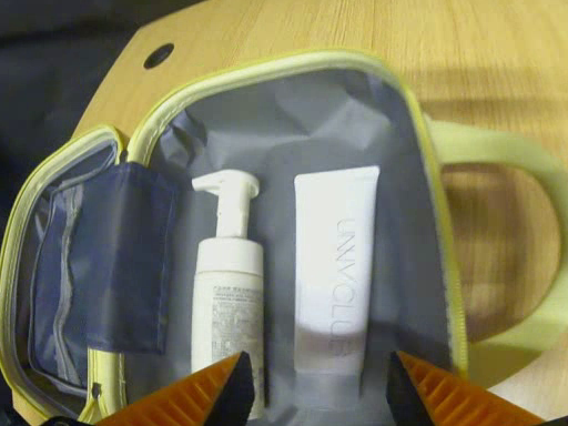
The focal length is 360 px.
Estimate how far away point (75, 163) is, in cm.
29.9
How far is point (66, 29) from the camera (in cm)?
43.0
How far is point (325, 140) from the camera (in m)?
0.262
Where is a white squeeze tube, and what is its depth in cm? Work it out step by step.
Pixel: (337, 286)
Endpoints: (297, 287), (370, 288)
Apparent size = √((370 − 297)² + (288 − 287)²) = 73 px
Actual size ≈ 4.5 cm
Distance from the camera = focal length × actual size ÷ apparent size = 360 × 4.5 ÷ 73 = 22.2 cm
